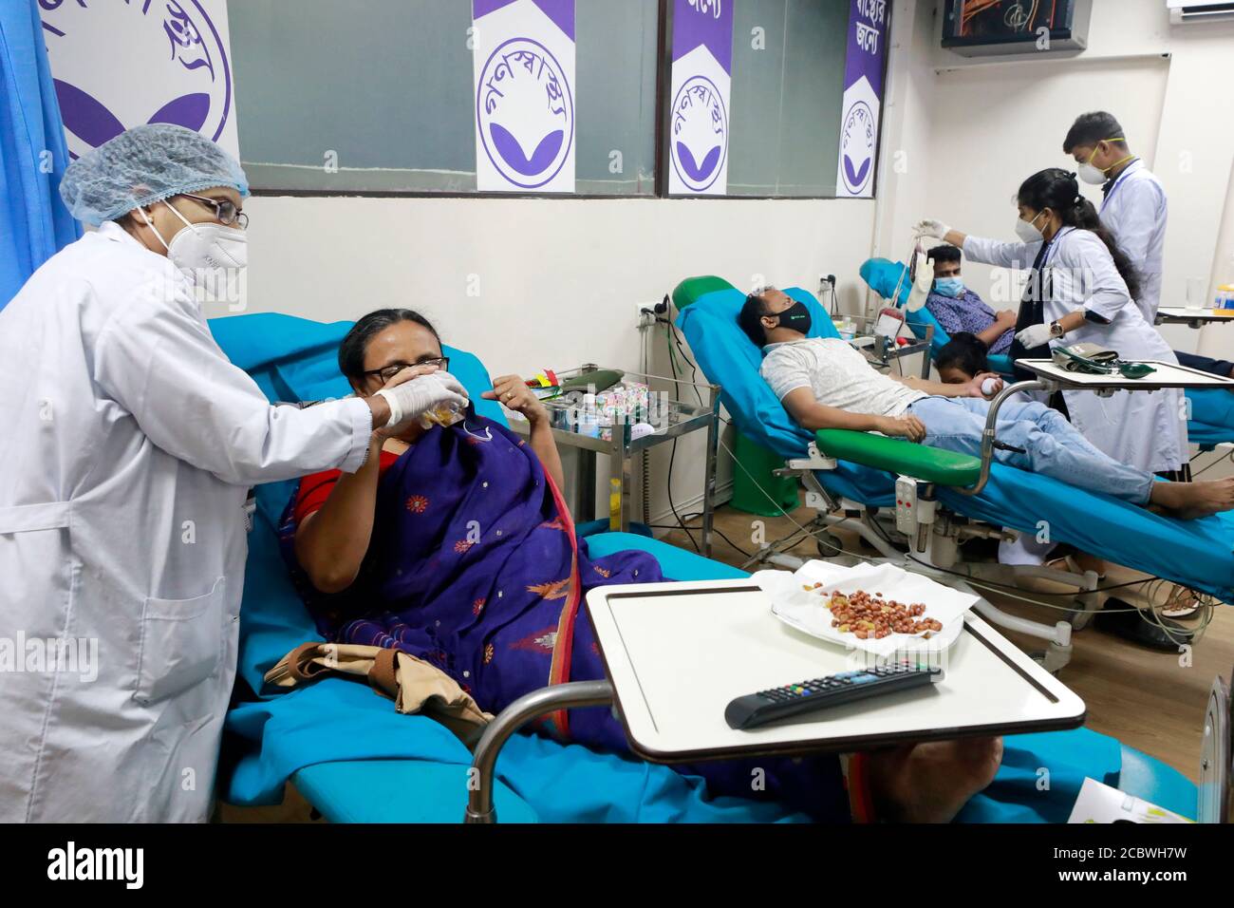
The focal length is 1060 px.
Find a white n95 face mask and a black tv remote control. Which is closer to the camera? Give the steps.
White n95 face mask: at (208, 255), depth ≈ 140.1 cm
Black tv remote control: at (826, 692), depth ≈ 98.1 cm
Compare the depths: 98.1 < 140.1
Closer: black tv remote control
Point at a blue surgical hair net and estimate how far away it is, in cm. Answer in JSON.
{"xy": [144, 171], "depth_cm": 135.3}
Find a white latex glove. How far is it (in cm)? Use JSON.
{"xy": [422, 397], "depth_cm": 148.9}
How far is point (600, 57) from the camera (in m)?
2.534
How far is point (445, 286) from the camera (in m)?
2.246
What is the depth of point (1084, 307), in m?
2.677
